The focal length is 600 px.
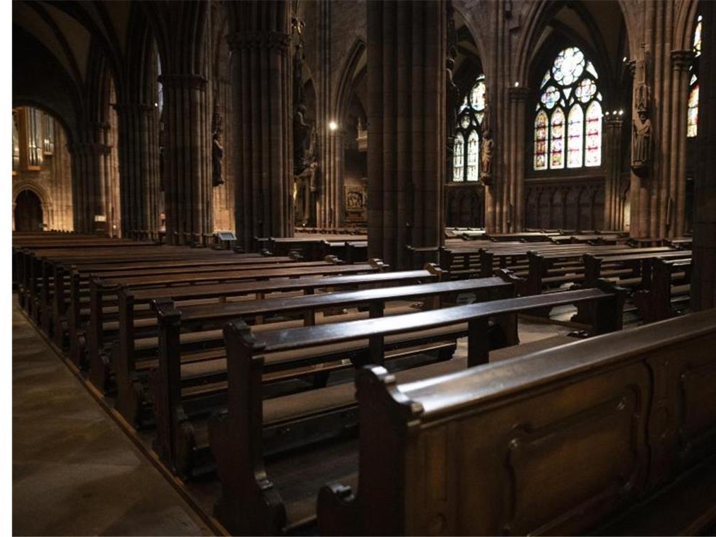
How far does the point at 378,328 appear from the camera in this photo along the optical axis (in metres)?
3.11

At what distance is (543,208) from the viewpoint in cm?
3128

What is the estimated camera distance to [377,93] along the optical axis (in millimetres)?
10565

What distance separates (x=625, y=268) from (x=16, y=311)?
10.9 meters

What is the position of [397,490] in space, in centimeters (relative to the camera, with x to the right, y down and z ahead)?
(13, 72, 194)

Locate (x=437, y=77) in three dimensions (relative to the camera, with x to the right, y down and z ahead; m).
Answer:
(1.38, -3.33, 10.46)

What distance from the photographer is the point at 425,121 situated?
10.4m

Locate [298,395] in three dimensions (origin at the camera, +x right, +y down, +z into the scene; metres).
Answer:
(-0.36, 0.77, 3.66)

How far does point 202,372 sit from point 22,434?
1672 mm

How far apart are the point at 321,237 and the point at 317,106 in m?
14.8

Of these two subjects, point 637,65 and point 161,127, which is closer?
point 637,65

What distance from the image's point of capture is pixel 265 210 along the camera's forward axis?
15.4m

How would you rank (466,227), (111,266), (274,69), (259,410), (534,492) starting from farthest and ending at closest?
(466,227)
(274,69)
(111,266)
(259,410)
(534,492)

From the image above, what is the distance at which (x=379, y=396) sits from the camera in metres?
1.97

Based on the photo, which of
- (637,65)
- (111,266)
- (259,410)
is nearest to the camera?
(259,410)

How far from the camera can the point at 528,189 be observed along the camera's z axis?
31.9 metres

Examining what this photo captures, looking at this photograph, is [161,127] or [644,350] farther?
[161,127]

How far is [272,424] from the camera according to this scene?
10.5 ft

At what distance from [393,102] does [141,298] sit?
711 centimetres

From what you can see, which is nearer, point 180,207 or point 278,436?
point 278,436

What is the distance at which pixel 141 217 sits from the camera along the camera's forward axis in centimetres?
2512

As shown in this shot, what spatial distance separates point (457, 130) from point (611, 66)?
30.8 feet

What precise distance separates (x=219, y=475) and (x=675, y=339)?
2416mm
